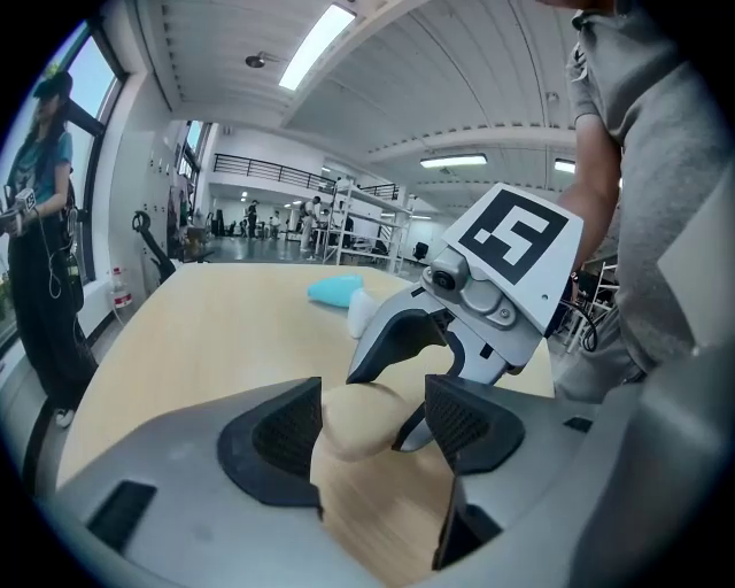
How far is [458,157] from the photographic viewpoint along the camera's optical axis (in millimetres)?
2139

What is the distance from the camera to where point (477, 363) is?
0.11 m

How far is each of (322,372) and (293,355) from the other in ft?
0.18

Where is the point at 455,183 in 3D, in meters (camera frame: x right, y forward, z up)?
(2.099, 3.733, 2.785)

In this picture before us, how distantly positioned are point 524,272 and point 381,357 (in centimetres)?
13.7

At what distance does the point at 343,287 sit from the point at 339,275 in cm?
39.9

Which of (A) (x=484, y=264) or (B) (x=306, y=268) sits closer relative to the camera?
(A) (x=484, y=264)

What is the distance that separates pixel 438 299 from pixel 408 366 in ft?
0.58

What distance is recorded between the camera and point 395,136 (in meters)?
2.41

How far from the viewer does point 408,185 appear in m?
4.30

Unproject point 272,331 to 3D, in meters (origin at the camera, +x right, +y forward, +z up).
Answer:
(-0.180, 0.286, -0.070)

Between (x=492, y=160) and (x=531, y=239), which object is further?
(x=492, y=160)

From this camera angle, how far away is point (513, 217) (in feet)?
0.34

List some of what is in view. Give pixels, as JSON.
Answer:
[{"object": "soap", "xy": [362, 420]}]

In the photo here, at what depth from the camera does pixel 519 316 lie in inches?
4.21

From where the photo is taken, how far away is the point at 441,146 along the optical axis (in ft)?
7.20

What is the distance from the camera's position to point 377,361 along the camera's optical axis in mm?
157

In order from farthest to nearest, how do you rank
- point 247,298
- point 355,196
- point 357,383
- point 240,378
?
point 355,196, point 247,298, point 240,378, point 357,383
